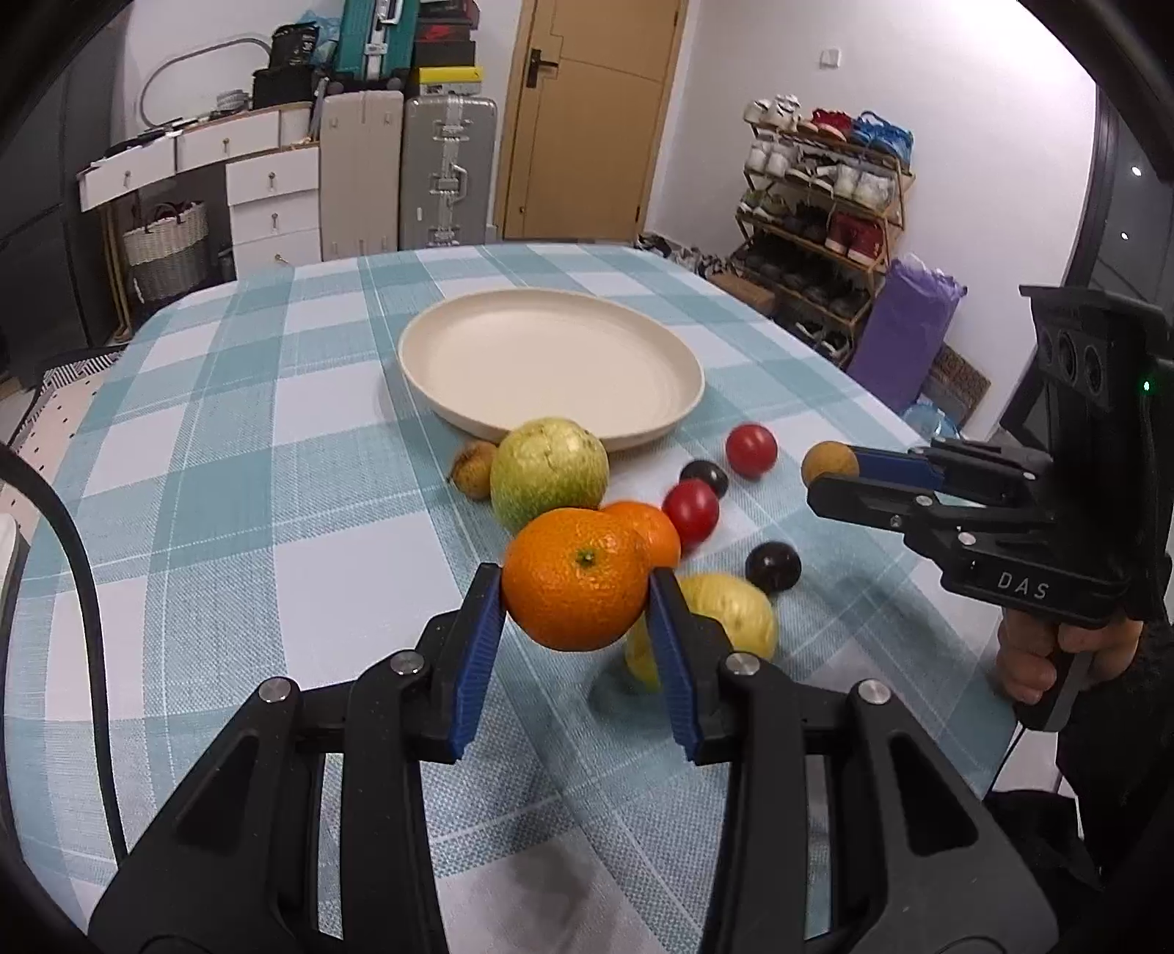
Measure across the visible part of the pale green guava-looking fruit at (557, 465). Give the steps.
Actual size ≈ 5.2 cm
Edges: (490, 487), (603, 451)
Size in pixels = √((603 − 490)² + (487 − 451)²) = 119 px
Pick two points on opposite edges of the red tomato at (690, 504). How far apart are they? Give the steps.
Actual size ≈ 3.0 cm
Edges: (679, 483), (708, 537)
Size in pixels = √((708 − 679)² + (537 − 483)²) = 61 px
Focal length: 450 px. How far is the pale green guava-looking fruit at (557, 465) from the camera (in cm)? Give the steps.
Depth = focal length × actual size / size in pixels = 450 × 5.2 / 119 = 19.7 cm
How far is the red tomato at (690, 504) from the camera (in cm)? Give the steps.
Depth = focal length × actual size / size in pixels = 450 × 3.0 / 61 = 22.1 cm
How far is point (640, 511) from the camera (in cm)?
19.2
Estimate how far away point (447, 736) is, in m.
0.06
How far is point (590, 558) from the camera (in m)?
0.11
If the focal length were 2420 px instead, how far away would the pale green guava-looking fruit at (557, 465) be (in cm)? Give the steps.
Depth = focal length × actual size / size in pixels = 2420 × 5.2 / 119 = 105.7 cm
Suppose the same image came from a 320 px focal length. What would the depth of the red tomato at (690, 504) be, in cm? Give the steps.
Depth = focal length × actual size / size in pixels = 320 × 3.0 / 61 = 15.7 cm
